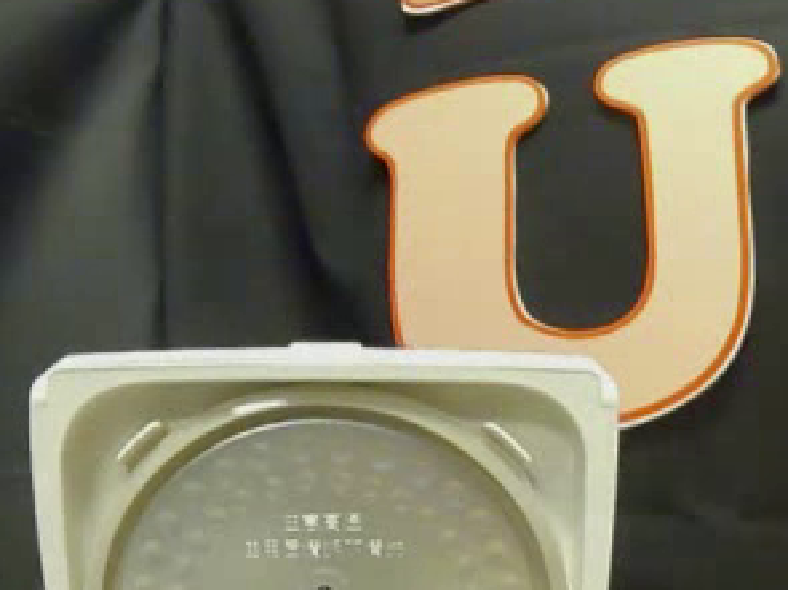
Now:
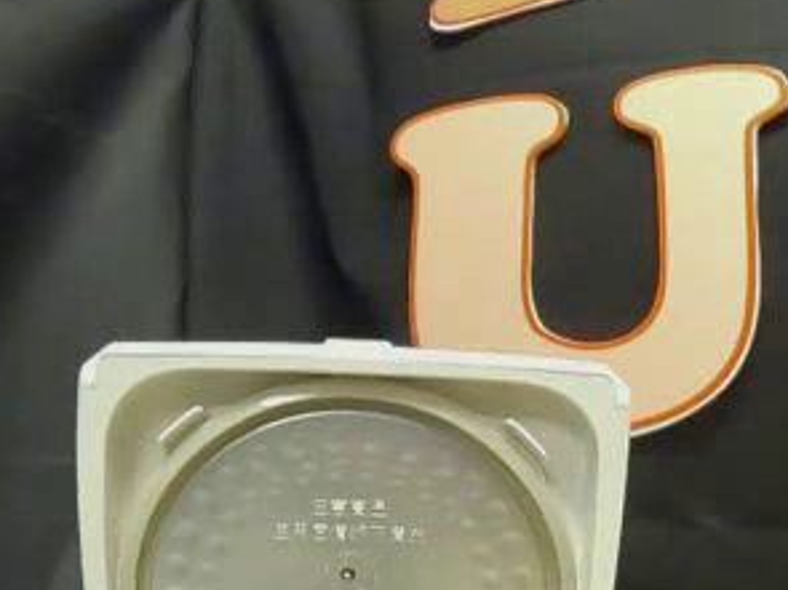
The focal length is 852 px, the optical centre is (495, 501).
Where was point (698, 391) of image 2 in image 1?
[692, 379]
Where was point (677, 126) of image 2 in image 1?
[661, 104]
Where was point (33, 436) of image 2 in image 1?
[9, 449]
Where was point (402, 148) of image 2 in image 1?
[377, 135]
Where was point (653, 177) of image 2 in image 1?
[638, 158]
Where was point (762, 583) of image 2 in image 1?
[765, 578]
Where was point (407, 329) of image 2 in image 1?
[388, 325]
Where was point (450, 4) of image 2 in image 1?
out of view
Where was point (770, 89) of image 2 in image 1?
[757, 63]
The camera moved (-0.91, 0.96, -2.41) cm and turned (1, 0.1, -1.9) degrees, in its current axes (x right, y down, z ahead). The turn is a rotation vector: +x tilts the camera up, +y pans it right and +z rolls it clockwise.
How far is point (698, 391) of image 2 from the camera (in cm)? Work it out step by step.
Match in image 1: (692, 379)
Lens distortion: too large to triangulate
Depth by eye: about 58.9 cm
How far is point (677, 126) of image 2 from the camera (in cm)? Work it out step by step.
Match in image 1: (661, 104)
Lens distortion: too large to triangulate
Depth by eye: about 58.1 cm
